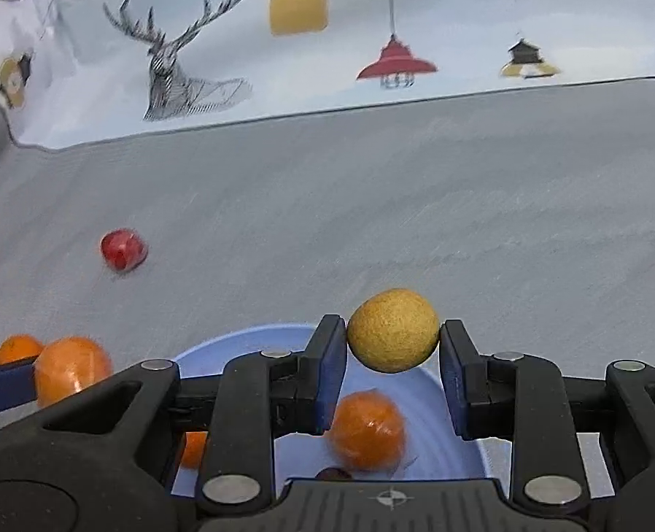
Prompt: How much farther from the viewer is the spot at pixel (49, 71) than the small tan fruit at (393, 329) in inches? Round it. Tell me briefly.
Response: That's about 18 inches.

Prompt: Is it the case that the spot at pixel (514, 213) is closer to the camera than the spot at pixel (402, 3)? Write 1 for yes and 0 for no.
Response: 1

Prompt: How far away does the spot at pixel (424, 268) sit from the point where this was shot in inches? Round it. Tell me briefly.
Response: Looks like 14 inches.

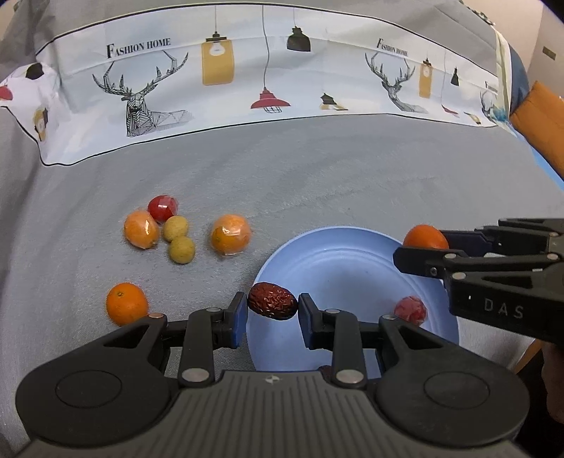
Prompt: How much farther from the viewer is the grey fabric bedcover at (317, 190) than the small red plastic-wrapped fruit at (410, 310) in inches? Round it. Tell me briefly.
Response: That's about 5 inches.

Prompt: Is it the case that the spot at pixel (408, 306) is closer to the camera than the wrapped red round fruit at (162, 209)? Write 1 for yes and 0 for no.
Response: 1

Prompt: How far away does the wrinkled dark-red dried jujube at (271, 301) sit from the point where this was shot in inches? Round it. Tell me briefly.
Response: Looks like 6 inches.

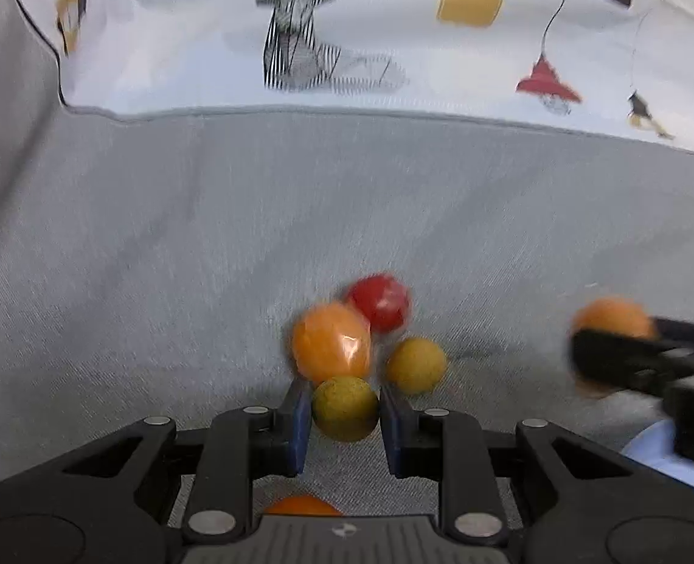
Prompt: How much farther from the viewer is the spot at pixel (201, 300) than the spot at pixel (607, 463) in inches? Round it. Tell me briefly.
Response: That's about 6 inches.

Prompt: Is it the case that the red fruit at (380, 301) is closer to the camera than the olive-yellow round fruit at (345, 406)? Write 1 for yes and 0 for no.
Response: 0

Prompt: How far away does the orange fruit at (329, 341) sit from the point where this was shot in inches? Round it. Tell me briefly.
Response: Looks like 8 inches.

